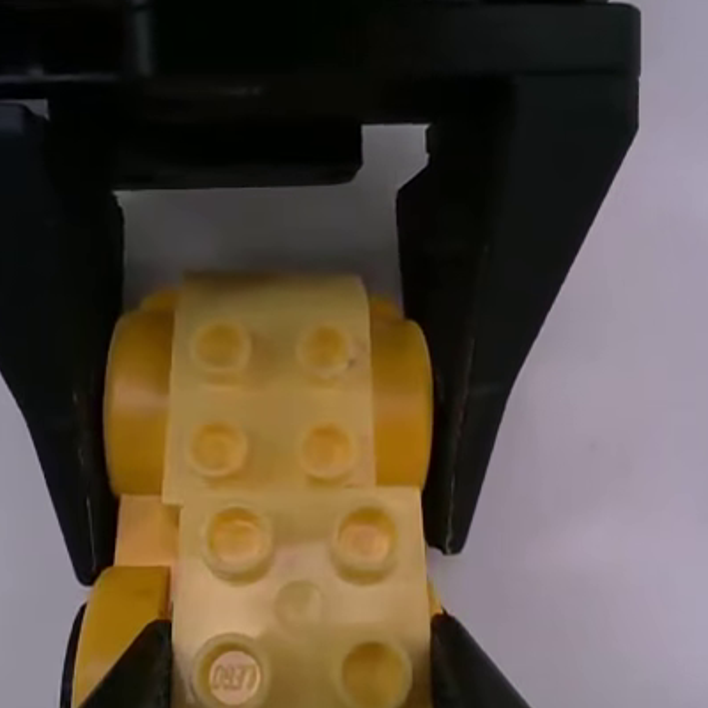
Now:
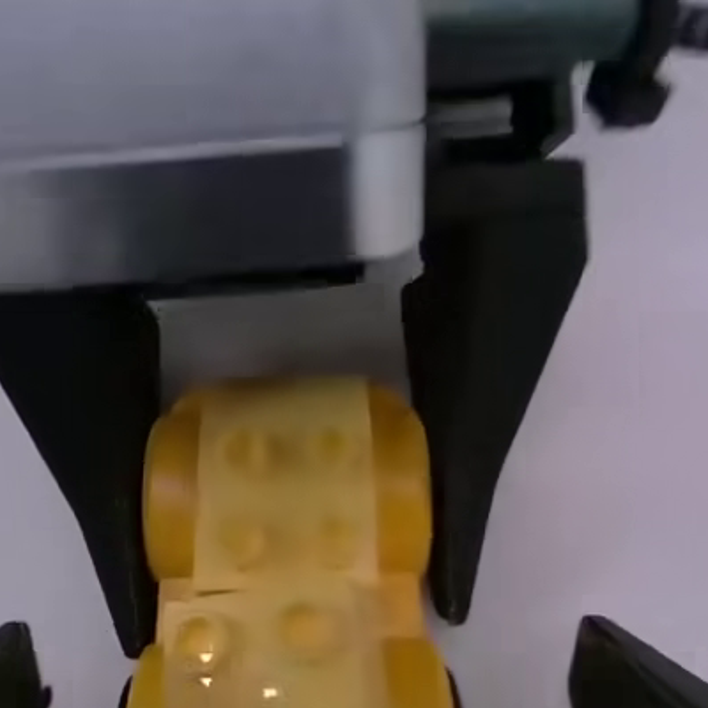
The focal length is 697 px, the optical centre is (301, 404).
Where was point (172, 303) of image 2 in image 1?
[140, 194]
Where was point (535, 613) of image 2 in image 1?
[531, 552]
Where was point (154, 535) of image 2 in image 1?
[111, 444]
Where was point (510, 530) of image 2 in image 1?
[508, 462]
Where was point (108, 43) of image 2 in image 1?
out of view
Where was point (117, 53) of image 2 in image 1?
out of view
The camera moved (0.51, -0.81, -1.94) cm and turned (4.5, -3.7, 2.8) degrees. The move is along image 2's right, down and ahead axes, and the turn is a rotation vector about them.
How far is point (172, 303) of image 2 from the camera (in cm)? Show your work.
Match in image 1: (140, 194)
Lens distortion: small
Without the rotation = (140, 194) rotated by (-4.5, 3.7, -2.8) degrees = (181, 261)
Parallax in y = 261 − 303 = -42 px
Pixels from centre = 261 − 404 = -143 px
Depth = (focal length × move down − pixels from centre × move ahead) ÷ parallax = (697 × (-0.81) − (-143) × (-1.94)) ÷ (-42) = (-564.57 − 277.42) ÷ (-42) = -841.99 ÷ (-42) = 20.0 cm
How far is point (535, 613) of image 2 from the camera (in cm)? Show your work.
Match in image 1: (531, 552)
Lens distortion: small
Without the rotation = (531, 552) rotated by (-4.5, 3.7, -2.8) degrees = (596, 602)
Parallax in x = 596 − 535 = 61 px
Pixels from centre = 596 − 301 = 295 px
Depth = (focal length × move right − pixels from centre × move ahead) ÷ parallax = (697 × 0.51 − 295 × (-1.94)) ÷ 61 = (355.47 − (-572.3)) ÷ 61 = 927.77 ÷ 61 = 15.2 cm
